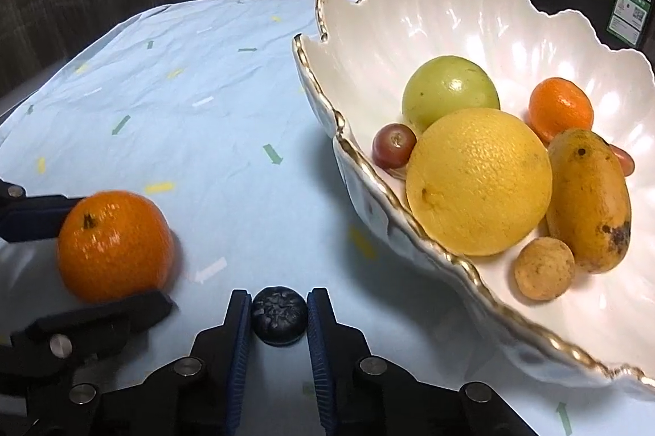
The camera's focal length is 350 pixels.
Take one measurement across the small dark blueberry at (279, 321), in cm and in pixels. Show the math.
Physical span ≈ 2.2 cm
Edges: (279, 286), (279, 347)
Span in pixels = 347 - 286 = 61 px
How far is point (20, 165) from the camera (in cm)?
18.4
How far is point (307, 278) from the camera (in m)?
0.135
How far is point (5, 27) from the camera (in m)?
0.313
